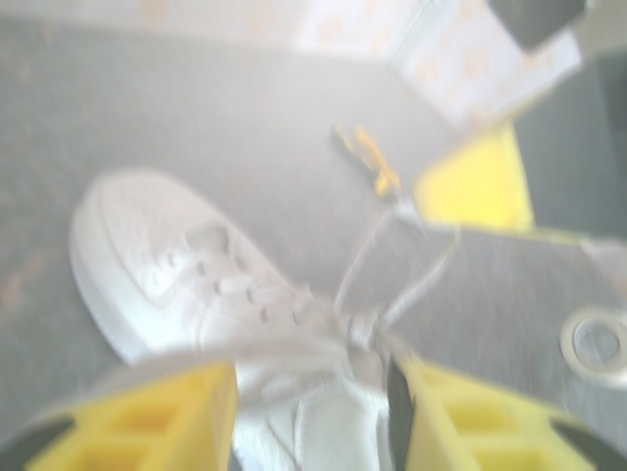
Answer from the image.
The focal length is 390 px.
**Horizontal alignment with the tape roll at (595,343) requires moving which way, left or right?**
right

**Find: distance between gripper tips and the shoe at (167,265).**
108 mm

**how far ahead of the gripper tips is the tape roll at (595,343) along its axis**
227 mm

